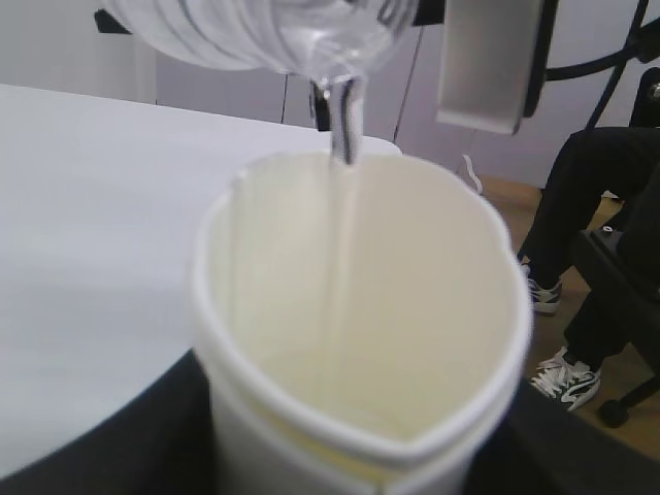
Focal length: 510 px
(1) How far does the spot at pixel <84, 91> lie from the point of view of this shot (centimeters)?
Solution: 111.8 cm.
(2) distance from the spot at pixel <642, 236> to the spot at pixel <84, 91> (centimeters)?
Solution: 113.1 cm.
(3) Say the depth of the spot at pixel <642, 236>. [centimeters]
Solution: 30.6 cm.
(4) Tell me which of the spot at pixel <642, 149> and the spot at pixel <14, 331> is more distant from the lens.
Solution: The spot at pixel <642, 149>.
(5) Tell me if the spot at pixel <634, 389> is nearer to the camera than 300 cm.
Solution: Yes.
